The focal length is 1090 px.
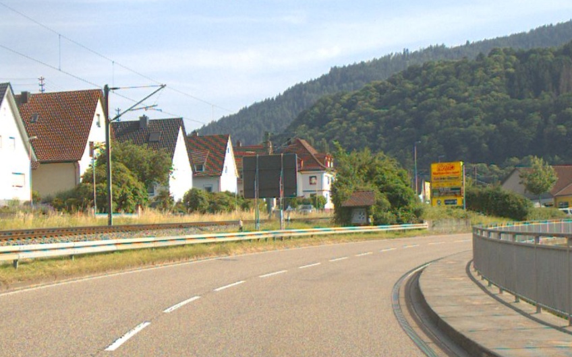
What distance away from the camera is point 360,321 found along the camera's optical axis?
17.4 m

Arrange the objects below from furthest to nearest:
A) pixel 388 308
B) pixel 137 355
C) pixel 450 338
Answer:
pixel 388 308
pixel 450 338
pixel 137 355

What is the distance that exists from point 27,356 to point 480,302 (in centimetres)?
1000

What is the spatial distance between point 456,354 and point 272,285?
13478mm

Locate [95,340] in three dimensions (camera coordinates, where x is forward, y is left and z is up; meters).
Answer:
(13.61, 2.41, -1.96)

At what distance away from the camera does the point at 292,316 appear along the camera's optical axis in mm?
17914

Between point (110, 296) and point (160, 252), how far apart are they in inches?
595

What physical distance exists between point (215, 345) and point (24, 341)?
7.76ft

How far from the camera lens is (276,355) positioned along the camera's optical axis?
12.6 m

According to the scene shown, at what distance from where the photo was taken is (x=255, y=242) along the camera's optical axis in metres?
49.5

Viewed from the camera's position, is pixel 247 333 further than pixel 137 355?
Yes

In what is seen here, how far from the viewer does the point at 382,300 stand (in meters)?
22.1

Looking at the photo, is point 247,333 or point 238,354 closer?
point 238,354

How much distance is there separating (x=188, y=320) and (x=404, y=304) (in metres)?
6.03

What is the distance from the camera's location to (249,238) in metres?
49.7

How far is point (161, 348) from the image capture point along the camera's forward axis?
510 inches

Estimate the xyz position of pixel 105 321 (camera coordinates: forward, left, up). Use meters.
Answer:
(16.03, 2.69, -2.03)

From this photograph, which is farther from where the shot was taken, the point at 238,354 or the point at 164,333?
the point at 164,333

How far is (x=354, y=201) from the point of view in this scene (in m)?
72.2

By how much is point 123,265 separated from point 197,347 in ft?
62.2

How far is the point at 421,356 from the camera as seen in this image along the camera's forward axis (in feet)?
42.5

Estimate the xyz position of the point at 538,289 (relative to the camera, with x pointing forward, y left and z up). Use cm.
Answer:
(1704, -389, -165)

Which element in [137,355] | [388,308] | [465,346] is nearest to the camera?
[137,355]
